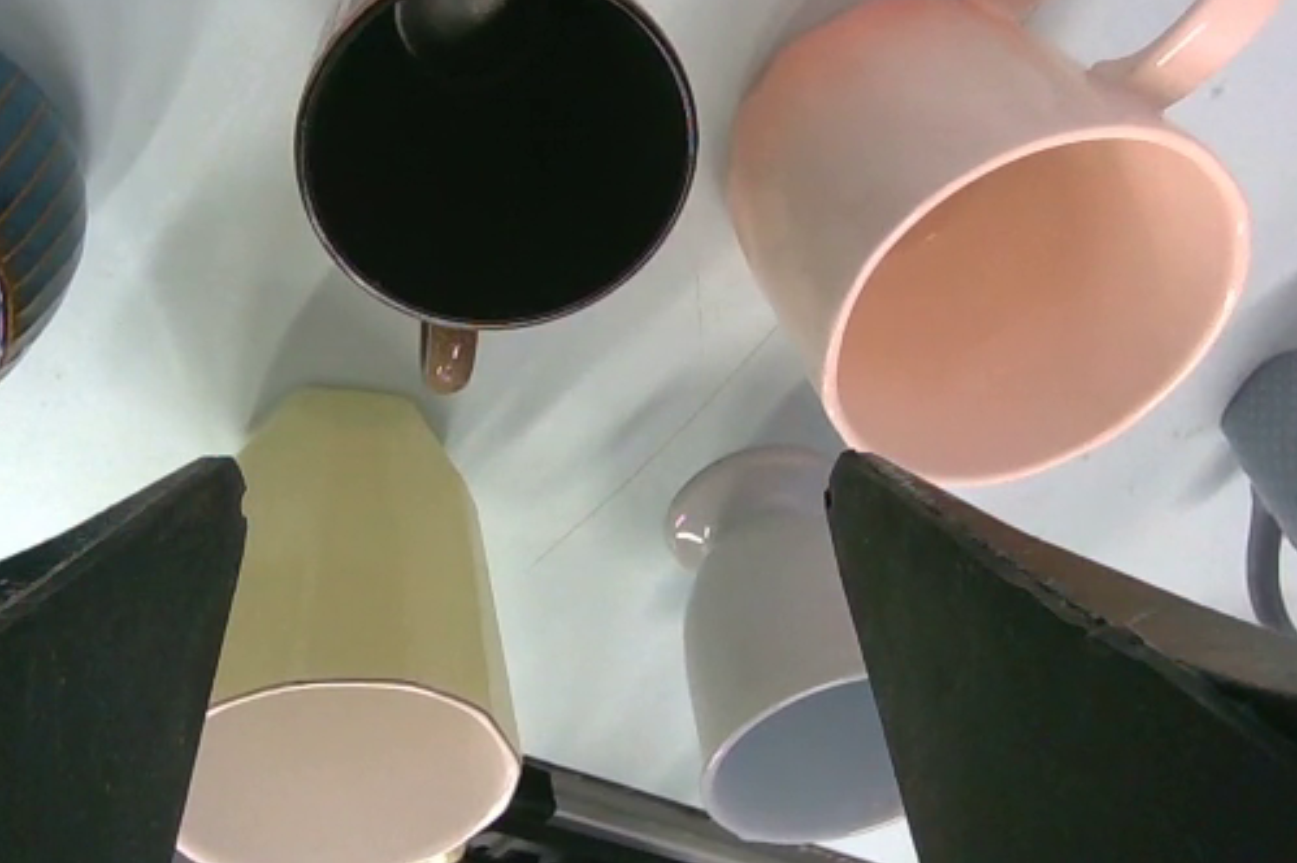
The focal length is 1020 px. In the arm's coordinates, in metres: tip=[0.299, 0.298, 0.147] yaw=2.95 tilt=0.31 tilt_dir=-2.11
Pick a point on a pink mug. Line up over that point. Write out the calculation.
Pink mug: pixel (1001, 217)
Spot straight below the gripper: (507, 299)
Offset right in the picture: about 0.136 m
Offset up in the picture: about -0.023 m (measured in the arm's xy plane; from this camera angle, the point appears above the landing spot)
Picture right, in the arm's axes = (cos(yaw), sin(yaw)) = (cos(2.95), sin(2.95)) = (-0.982, 0.190)
Picture up, in the arm's axes = (-sin(yaw), cos(yaw)) = (-0.190, -0.982)
Move = offset right * picture right + offset up * picture up = 0.136 * (-0.982, 0.190) + (-0.023) * (-0.190, -0.982) = (-0.129, 0.048) m
Goal = tip + move = (0.299, 0.298) + (-0.129, 0.048) = (0.170, 0.346) m
Length of the move = sqrt((-0.129)^2 + 0.048^2) = 0.138 m
Lined up already (within 0.02 m)? 0.138 >= 0.02, so no
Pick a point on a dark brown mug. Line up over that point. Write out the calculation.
Dark brown mug: pixel (495, 113)
Spot straight below the gripper: (507, 299)
Offset right in the picture: about 0.003 m
Offset up in the picture: about 0.011 m
Picture right, in the arm's axes = (cos(yaw), sin(yaw)) = (cos(2.95), sin(2.95)) = (-0.982, 0.190)
Picture up, in the arm's axes = (-sin(yaw), cos(yaw)) = (-0.190, -0.982)
Move = offset right * picture right + offset up * picture up = 0.003 * (-0.982, 0.190) + 0.011 * (-0.190, -0.982) = (-0.005, -0.010) m
Goal = tip + move = (0.299, 0.298) + (-0.005, -0.010) = (0.294, 0.288) m
Length of the move = sqrt((-0.005)^2 + (-0.010)^2) = 0.011 m
Lined up already (within 0.02 m)? 0.011 < 0.02, so yes
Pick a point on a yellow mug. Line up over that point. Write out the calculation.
Yellow mug: pixel (346, 638)
Spot straight below the gripper: (507, 299)
Offset right in the picture: about -0.037 m
Offset up in the picture: about -0.070 m
Picture right, in the arm's axes = (cos(yaw), sin(yaw)) = (cos(2.95), sin(2.95)) = (-0.982, 0.190)
Picture up, in the arm's axes = (-sin(yaw), cos(yaw)) = (-0.190, -0.982)
Move = offset right * picture right + offset up * picture up = -0.037 * (-0.982, 0.190) + (-0.070) * (-0.190, -0.982) = (0.050, 0.062) m
Goal = tip + move = (0.299, 0.298) + (0.050, 0.062) = (0.349, 0.360) m
Length of the move = sqrt(0.050^2 + 0.062^2) = 0.080 m
Lined up already (within 0.02 m)? 0.080 >= 0.02, so no
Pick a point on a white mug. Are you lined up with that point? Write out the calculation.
White mug: pixel (788, 648)
Spot straight below the gripper: (507, 299)
Offset right in the picture: about 0.073 m
Offset up in the picture: about -0.120 m
Picture right, in the arm's axes = (cos(yaw), sin(yaw)) = (cos(2.95), sin(2.95)) = (-0.982, 0.190)
Picture up, in the arm's axes = (-sin(yaw), cos(yaw)) = (-0.190, -0.982)
Move = offset right * picture right + offset up * picture up = 0.073 * (-0.982, 0.190) + (-0.120) * (-0.190, -0.982) = (-0.049, 0.132) m
Goal = tip + move = (0.299, 0.298) + (-0.049, 0.132) = (0.250, 0.430) m
Length of the move = sqrt((-0.049)^2 + 0.132^2) = 0.141 m
Lined up (within 0.02 m)? 0.141 >= 0.02, so no
